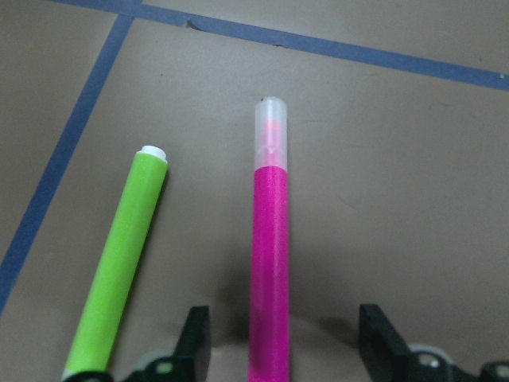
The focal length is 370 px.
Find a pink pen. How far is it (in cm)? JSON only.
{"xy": [269, 328], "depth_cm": 14.3}
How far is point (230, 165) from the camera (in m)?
0.18
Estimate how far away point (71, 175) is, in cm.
18.2
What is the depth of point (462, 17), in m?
0.20
